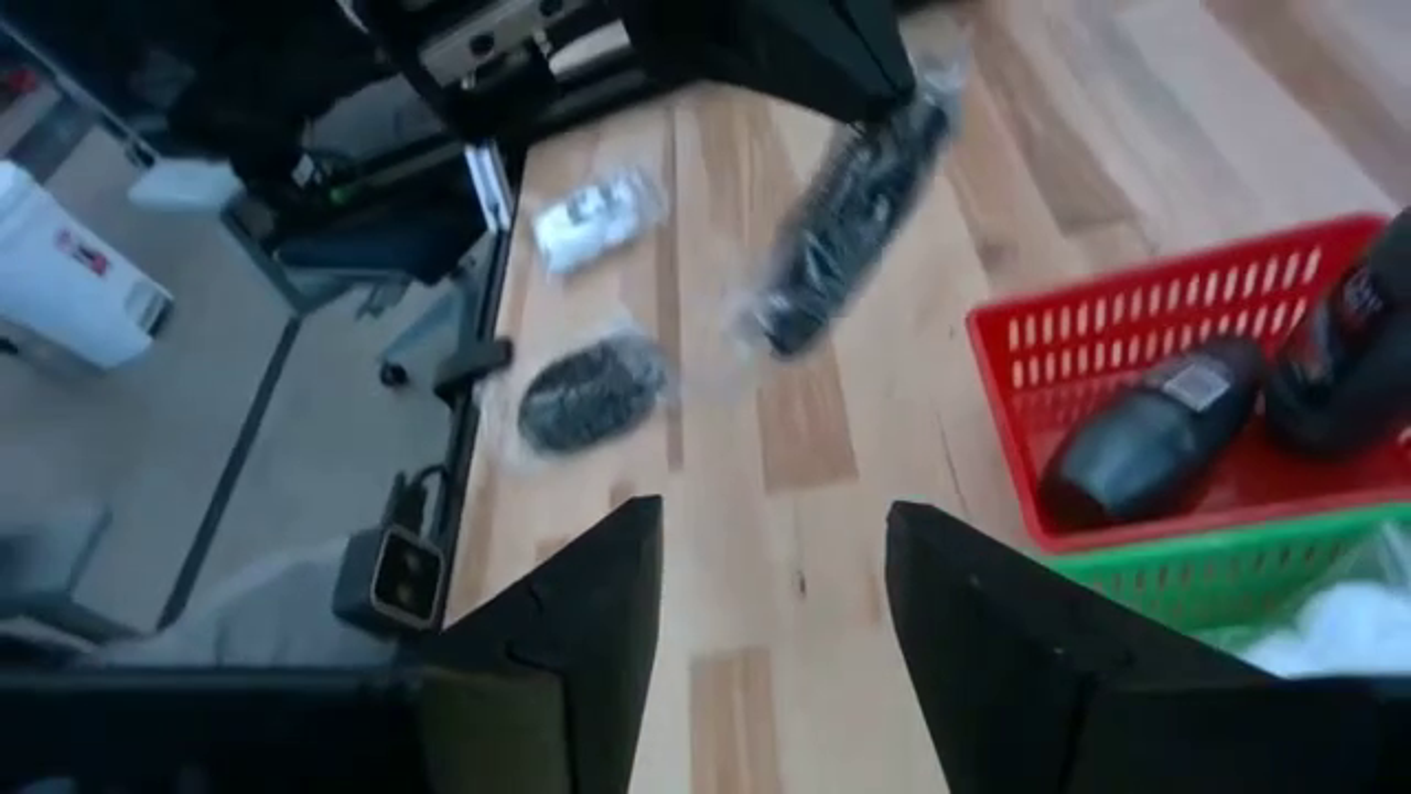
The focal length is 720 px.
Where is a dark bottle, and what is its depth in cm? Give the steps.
Position in the image: (1134, 455)
Edges: (1124, 391), (1196, 484)
Size in the image = √((1196 − 1124)² + (484 − 391)²) = 118 px
Actual size ≈ 4.2 cm
Depth = focal length × actual size / size in the image = 720 × 4.2 / 118 = 25.6 cm
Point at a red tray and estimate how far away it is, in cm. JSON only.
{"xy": [1065, 342], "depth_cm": 31.5}
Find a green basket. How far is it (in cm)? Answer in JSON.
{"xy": [1207, 581], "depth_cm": 23.8}
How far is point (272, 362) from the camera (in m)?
2.27
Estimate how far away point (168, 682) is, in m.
0.04
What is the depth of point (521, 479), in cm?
42.4
